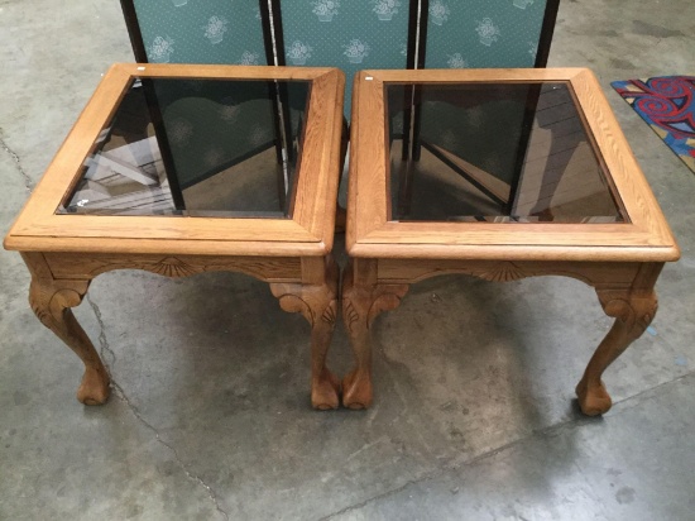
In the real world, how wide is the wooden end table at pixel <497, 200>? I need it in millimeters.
Probably around 610 millimeters.
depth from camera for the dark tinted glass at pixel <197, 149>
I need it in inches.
The depth is 70.8 inches.
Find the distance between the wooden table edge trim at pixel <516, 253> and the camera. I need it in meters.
Around 1.508 meters.
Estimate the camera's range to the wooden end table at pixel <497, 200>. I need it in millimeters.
1642 millimeters, roughly.
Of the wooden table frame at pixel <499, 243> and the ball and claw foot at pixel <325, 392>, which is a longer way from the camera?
The ball and claw foot.
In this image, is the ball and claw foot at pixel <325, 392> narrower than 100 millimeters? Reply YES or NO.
YES
